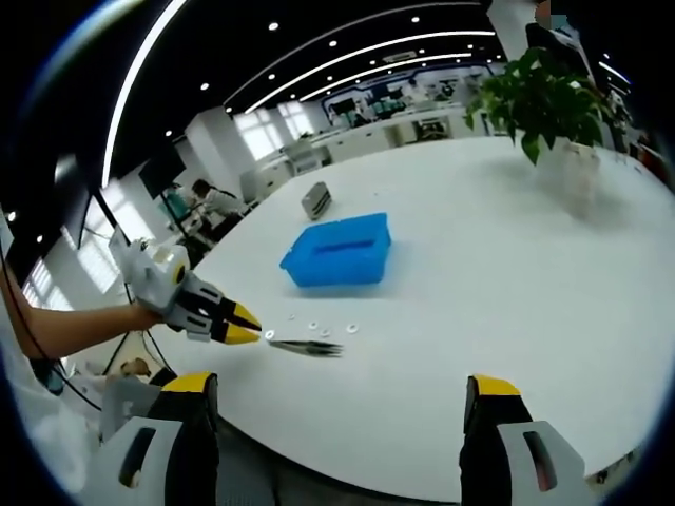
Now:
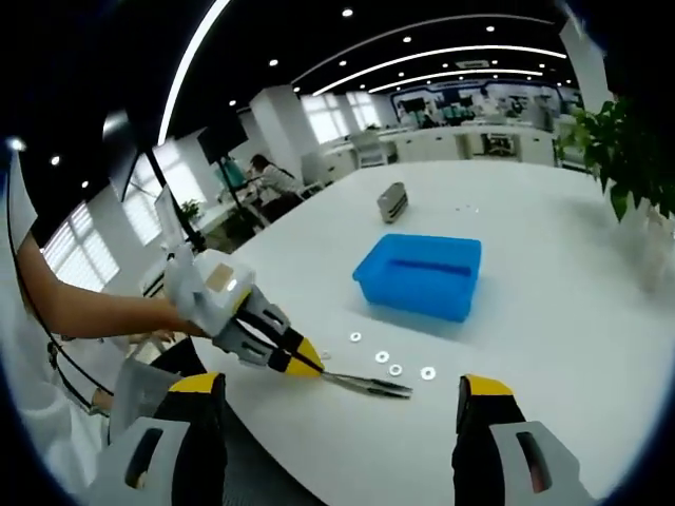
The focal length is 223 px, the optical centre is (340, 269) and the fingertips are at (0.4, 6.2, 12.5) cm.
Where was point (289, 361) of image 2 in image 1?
[227, 327]
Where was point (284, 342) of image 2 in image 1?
[220, 312]
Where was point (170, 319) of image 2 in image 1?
[128, 318]
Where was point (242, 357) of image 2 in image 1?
[188, 330]
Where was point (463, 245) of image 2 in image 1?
[372, 219]
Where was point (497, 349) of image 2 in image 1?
[414, 298]
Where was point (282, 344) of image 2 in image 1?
[219, 314]
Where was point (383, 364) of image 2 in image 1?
[315, 330]
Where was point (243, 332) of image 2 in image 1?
[186, 309]
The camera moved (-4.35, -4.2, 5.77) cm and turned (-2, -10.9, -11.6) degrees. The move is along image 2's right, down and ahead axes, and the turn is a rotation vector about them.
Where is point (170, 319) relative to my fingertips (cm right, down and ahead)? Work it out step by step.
Match in image 1: (128, 318)
Lens distortion: too large to triangulate
Depth by eye ≈ 21.2 cm
Right of the camera ≈ -21.0 cm
Down from the camera ≈ 6.2 cm
From the fingertips = (right, down, depth) − fingertips = (-21.0, 6.2, 21.2) − (0.4, 6.2, 12.5) = (-21.4, 0.0, 8.7) cm
If I closed now, would that point be between the fingertips? no
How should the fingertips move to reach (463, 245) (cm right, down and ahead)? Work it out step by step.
Match in image 1: (372, 219)
Lens distortion: too large to triangulate
Depth by eye ≈ 29.7 cm
Right of the camera ≈ 18.5 cm
Down from the camera ≈ -3.7 cm
From the fingertips = (right, down, depth) − fingertips = (18.5, -3.7, 29.7) − (0.4, 6.2, 12.5) = (18.1, -9.9, 17.2) cm
If I closed now, would that point be between the fingertips? no
